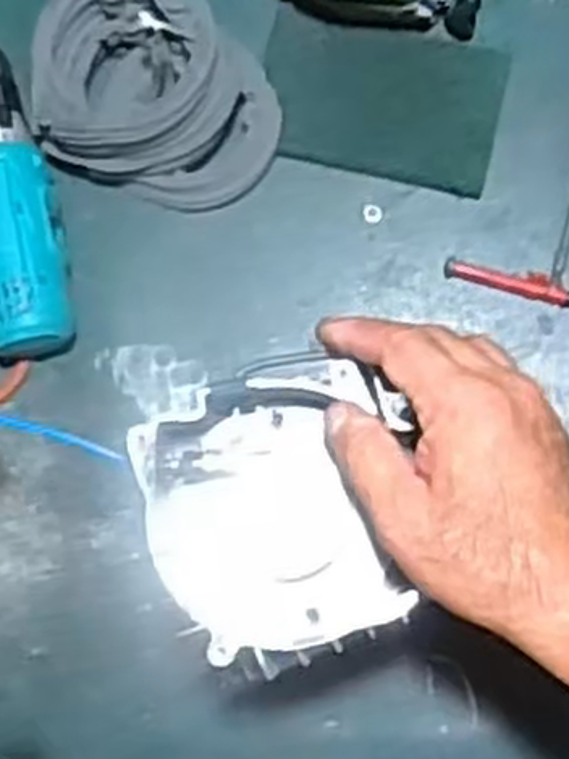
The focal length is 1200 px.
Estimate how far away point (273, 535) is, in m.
0.486
